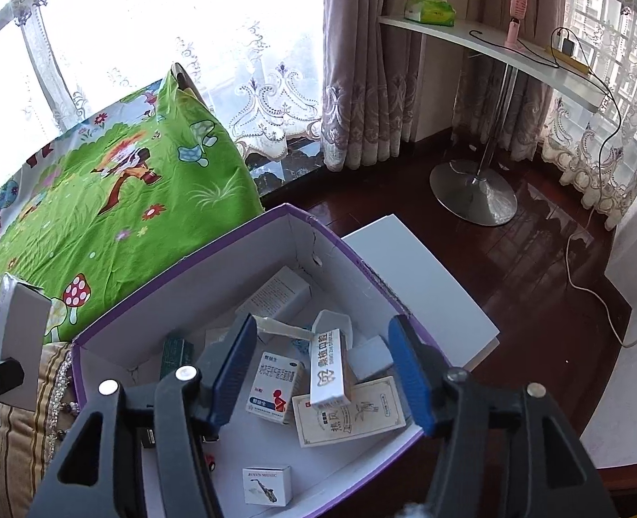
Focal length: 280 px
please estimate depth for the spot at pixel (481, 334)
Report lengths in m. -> 0.301 m.
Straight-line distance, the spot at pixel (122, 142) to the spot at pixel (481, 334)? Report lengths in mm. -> 741 mm.
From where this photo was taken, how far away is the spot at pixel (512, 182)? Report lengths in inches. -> 45.5 in.
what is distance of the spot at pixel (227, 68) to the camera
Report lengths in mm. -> 704 mm.
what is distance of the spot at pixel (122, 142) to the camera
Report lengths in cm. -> 47.4 cm.
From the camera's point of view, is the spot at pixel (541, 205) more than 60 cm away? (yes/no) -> Yes.
